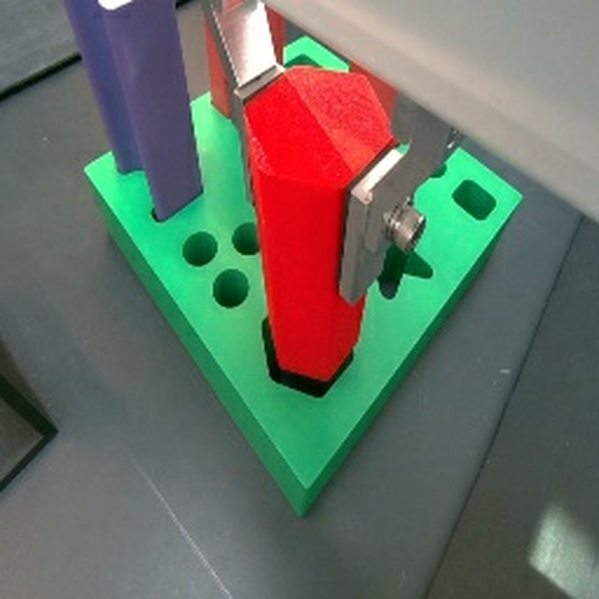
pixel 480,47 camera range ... 6 centimeters.
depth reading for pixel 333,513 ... 21 centimeters.
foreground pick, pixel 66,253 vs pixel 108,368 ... Pixel 108,368.
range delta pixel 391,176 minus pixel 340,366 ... -10 centimeters.
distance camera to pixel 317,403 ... 19 centimeters.
